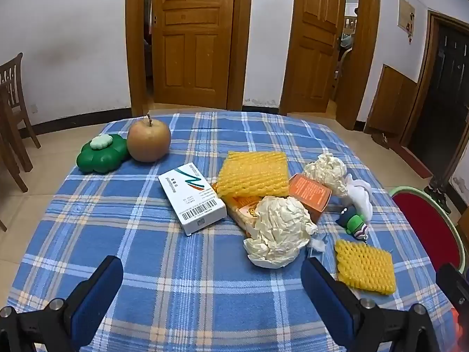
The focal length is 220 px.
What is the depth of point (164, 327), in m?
0.15
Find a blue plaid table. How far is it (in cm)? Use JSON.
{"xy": [202, 315], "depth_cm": 15.9}
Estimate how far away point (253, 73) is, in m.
1.59
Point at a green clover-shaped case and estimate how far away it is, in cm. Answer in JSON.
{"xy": [102, 154], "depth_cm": 28.9}
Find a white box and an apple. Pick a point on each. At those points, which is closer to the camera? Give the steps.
White box: pixel (193, 199), depth ≈ 23.0 cm
Apple: pixel (148, 140), depth ≈ 28.4 cm
Compare the depths: 23.0 < 28.4
Answer: white box
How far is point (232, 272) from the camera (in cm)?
19.1
